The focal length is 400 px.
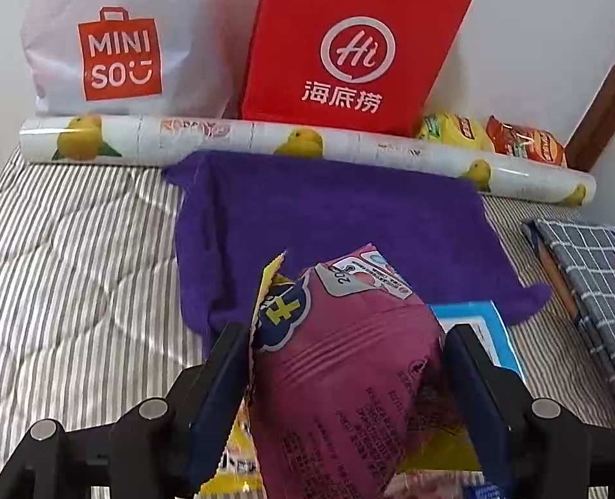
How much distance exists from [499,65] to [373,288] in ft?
2.056

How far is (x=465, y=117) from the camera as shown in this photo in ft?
2.082

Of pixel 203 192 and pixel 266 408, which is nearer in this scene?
pixel 266 408

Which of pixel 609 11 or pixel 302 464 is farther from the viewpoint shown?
pixel 609 11

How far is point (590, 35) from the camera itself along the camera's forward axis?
1.682 feet

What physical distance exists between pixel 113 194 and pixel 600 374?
0.596 metres

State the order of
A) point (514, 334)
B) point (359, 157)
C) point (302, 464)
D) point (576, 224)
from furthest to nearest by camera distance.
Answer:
point (576, 224)
point (359, 157)
point (514, 334)
point (302, 464)

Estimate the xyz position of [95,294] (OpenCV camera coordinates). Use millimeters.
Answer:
(-185, 41, 310)

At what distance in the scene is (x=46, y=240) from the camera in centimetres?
32.8

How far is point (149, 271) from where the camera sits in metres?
0.339

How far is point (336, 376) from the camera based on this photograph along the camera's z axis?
0.095 m

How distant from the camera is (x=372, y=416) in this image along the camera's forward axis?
0.090 meters

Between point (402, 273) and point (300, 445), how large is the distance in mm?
327

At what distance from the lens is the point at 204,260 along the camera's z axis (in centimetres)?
31.8

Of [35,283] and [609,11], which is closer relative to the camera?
[35,283]

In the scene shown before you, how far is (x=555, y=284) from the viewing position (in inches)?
17.71

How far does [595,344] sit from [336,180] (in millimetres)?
378

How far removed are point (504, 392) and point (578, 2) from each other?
28.64 inches

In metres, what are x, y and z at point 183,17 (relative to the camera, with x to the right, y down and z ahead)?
(-0.124, -0.218, 0.319)

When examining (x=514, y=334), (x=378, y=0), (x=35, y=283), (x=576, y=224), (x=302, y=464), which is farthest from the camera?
(x=576, y=224)

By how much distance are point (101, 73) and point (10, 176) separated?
0.536ft

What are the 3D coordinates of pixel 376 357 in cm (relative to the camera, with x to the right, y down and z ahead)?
(1.7, 2.7, 9.7)

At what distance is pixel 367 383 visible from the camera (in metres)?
0.094
